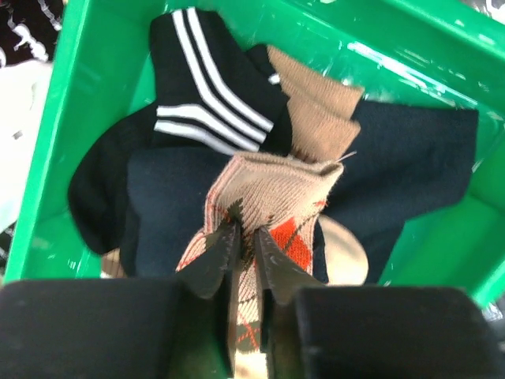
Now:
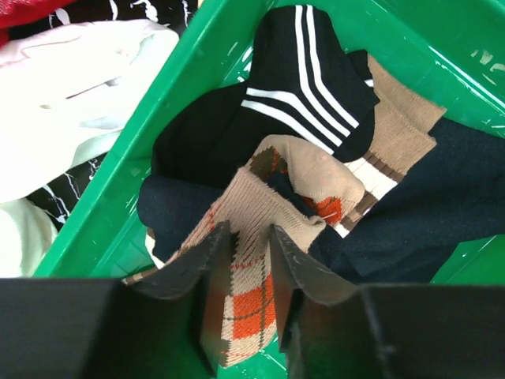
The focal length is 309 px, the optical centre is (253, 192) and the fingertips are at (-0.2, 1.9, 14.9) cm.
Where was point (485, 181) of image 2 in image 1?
[419, 157]
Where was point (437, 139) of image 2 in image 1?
[361, 123]
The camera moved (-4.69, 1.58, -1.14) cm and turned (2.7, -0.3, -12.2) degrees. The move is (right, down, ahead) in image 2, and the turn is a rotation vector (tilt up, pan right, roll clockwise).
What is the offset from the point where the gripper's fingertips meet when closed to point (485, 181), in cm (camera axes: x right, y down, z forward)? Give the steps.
Same point in image 1: (419, 157)
Lens distortion: small
Corrected for the turn = (419, 157) rotated by (-2.7, 0.3, 12.2) degrees = (423, 208)
Disparity in x = 423 - 485 = -62 px
Pixels from centre = 423 - 253 = 170 px
Depth = (focal length * move right - pixels from centre * move ahead) / disparity = (309 * (-4.69) - 170 * (-1.14)) / (-62) = (-1449.21 - (-193.8)) / (-62) = -1255.41 / (-62) = 20.2 cm
Right of the camera ~ 15.4 cm
Down from the camera ~ -0.7 cm
Offset = (right, down, depth) - fingertips = (15.4, -0.7, 20.2) - (-0.2, 1.9, 14.9) = (15.6, -2.6, 5.3) cm
Between the fingers? no
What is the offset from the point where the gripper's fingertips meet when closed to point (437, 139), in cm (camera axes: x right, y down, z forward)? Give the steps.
Same point in image 1: (361, 123)
Lens distortion: small
Corrected for the turn = (361, 123) rotated by (-2.7, 0.3, 12.2) degrees = (373, 162)
Disparity in x = 373 - 437 = -64 px
Pixels from centre = 373 - 253 = 120 px
Depth = (focal length * move right - pixels from centre * move ahead) / disparity = (309 * (-4.69) - 120 * (-1.14)) / (-64) = (-1449.21 - (-136.8)) / (-64) = -1312.41 / (-64) = 20.5 cm
Right of the camera ~ 12.4 cm
Down from the camera ~ -3.6 cm
Offset = (right, down, depth) - fingertips = (12.4, -3.6, 20.5) - (-0.2, 1.9, 14.9) = (12.6, -5.5, 5.6) cm
Between the fingers? no
